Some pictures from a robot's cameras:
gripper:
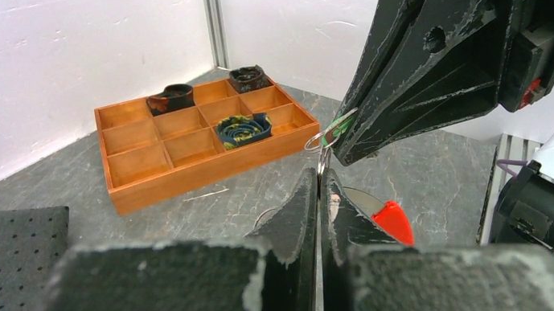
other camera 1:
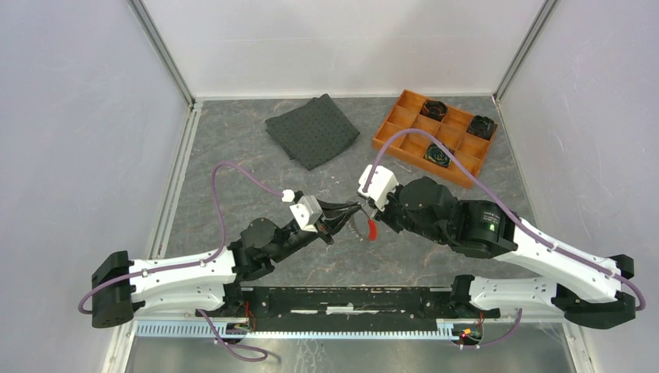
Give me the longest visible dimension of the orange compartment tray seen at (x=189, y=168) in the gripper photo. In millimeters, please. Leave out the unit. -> 347
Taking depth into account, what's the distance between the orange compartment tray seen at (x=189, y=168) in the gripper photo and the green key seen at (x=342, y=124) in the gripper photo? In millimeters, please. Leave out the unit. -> 427
